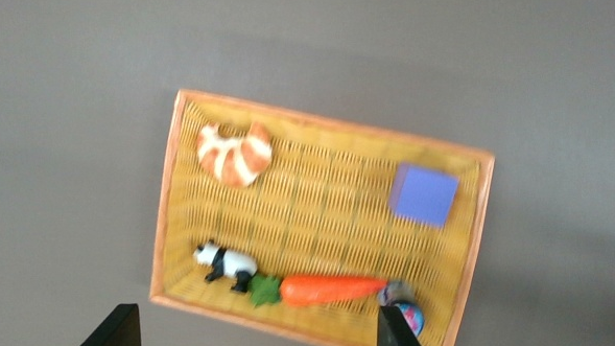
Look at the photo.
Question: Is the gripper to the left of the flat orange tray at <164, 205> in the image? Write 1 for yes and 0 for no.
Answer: 0

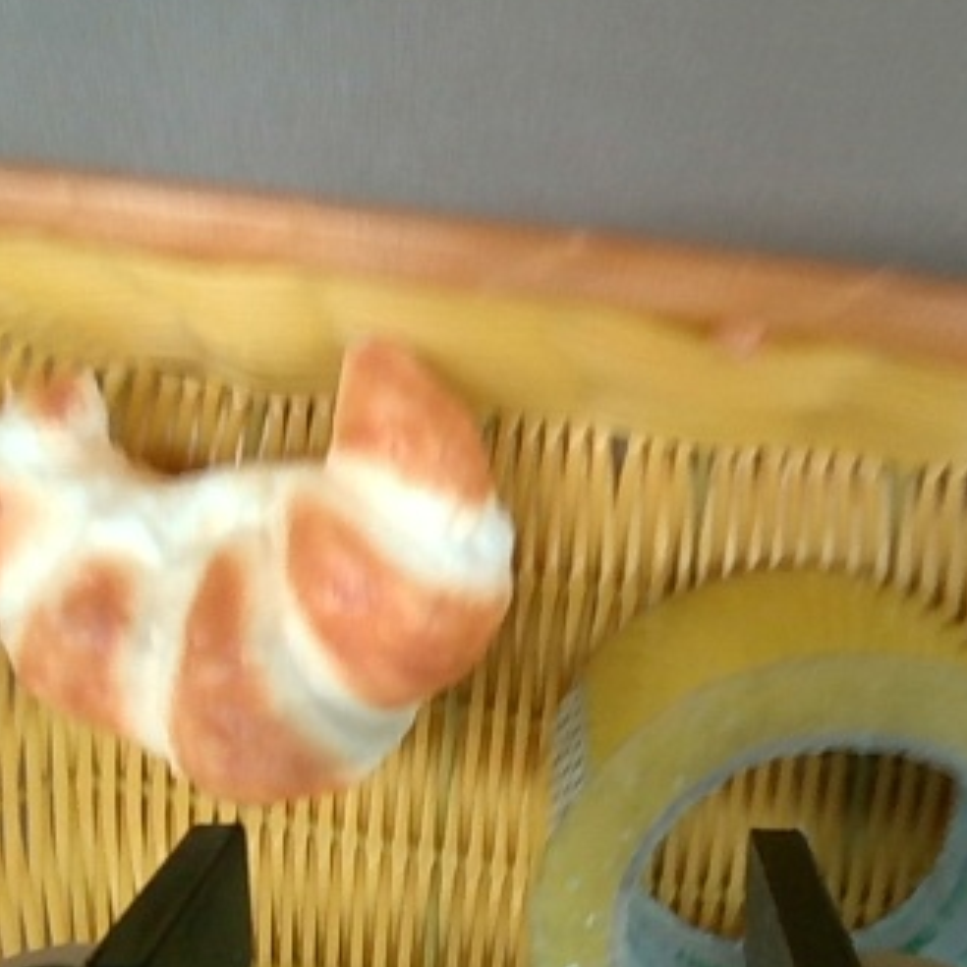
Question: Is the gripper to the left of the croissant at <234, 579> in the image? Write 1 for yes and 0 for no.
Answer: 0

